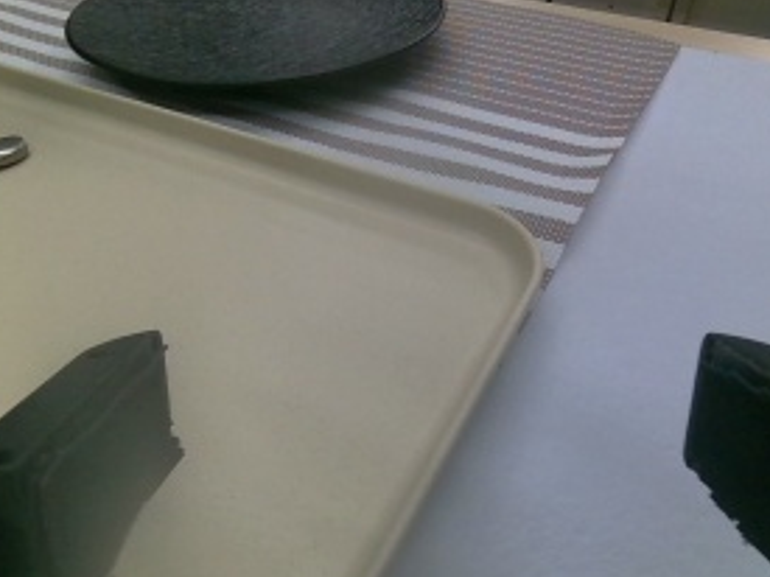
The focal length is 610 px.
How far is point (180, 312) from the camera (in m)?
0.192
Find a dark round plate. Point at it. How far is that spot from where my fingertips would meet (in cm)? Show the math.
Where the fingertips would meet: at (419, 354), depth: about 11.2 cm
Dark round plate: at (169, 32), depth: about 34.4 cm
Ahead = object depth - fingertip depth = 34.4 - 11.2 = 23.2 cm
Right of the fingertips: about -12.3 cm
Down from the fingertips: about -16.9 cm
Straight-line distance = sqrt(ahead^2 + right^2 + down^2) = sqrt(23.2^2 + (-12.3)^2 + (-16.9)^2) = 31.2 cm
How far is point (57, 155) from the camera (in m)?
0.260
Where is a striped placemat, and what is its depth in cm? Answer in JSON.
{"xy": [494, 116], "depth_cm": 28.4}
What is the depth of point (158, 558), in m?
0.138
